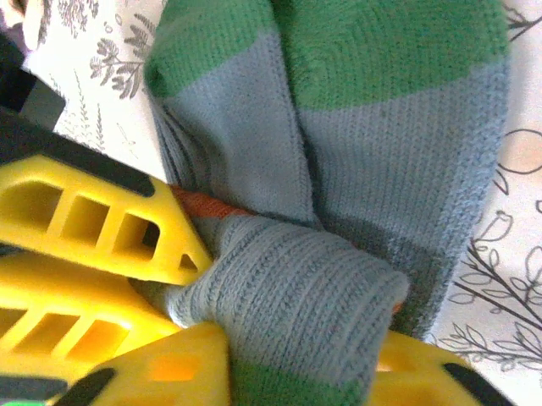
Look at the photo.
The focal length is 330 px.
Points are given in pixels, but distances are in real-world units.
Can you measure point (218, 197) to point (233, 139)? Roughly is fine. Answer: 0.02 m.
Depth of point (334, 74) from the viewer? Roughly is fine. Answer: 0.08 m.
What's the range from the camera to point (218, 197)? Roughly is fine. Answer: 0.11 m.
